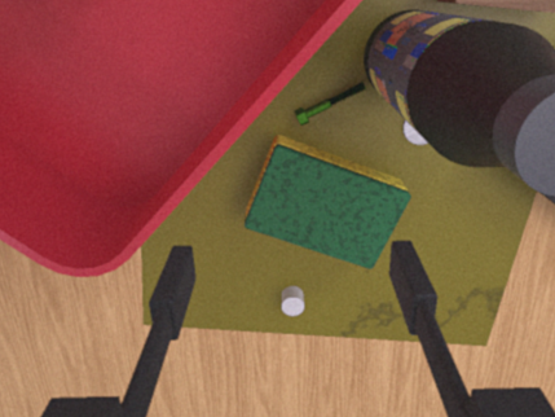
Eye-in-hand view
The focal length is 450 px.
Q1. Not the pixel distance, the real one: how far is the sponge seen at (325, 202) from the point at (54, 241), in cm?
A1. 14.9

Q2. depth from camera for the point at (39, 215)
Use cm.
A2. 24.6

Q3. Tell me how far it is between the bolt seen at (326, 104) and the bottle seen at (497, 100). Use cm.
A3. 14.0

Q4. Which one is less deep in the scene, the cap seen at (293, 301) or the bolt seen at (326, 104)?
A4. bolt

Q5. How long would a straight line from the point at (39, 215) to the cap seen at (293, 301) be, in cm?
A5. 16.5

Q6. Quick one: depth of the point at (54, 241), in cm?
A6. 24.1

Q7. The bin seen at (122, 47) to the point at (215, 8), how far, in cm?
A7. 5.7

